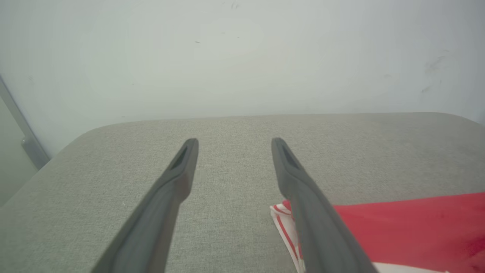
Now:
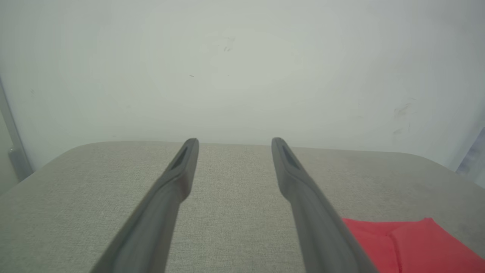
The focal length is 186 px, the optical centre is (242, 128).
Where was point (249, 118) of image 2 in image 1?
[265, 86]
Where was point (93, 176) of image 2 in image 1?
[108, 162]
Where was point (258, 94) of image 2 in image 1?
[274, 57]
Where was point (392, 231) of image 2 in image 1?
[445, 202]
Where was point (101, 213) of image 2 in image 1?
[122, 203]
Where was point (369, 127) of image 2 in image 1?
[397, 86]
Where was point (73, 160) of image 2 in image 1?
[84, 147]
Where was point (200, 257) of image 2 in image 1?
[237, 246]
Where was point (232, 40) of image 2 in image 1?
out of view
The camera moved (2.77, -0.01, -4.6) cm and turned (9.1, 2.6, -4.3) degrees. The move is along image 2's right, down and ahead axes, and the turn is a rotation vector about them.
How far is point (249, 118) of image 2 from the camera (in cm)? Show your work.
Same point in image 1: (265, 86)
Lens distortion: small
Without the rotation = (265, 86) rotated by (-9.1, -2.6, 4.3) degrees = (258, 118)
Disparity in x = 258 - 249 = 9 px, too small to triangulate
Depth by eye ≈ 68.4 cm
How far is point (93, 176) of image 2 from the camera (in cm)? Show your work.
Same point in image 1: (108, 162)
Lens distortion: too large to triangulate
Depth by eye ≈ 34.4 cm
